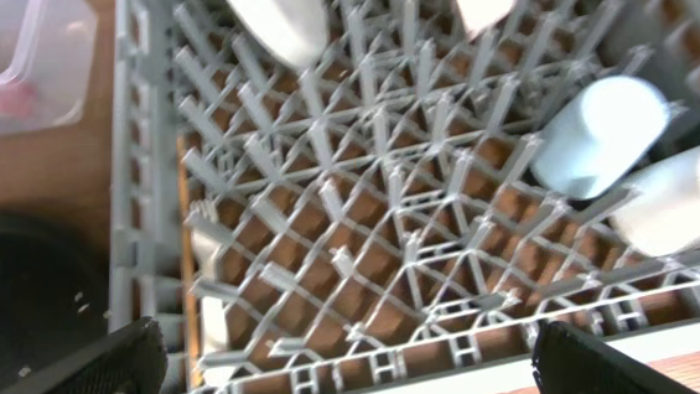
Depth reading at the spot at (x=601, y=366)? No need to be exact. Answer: Maybe 7 centimetres.
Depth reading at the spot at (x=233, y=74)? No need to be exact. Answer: Maybe 44 centimetres.
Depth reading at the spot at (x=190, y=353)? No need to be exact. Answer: Maybe 35 centimetres.
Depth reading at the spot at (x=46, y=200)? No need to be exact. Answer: Maybe 44 centimetres.
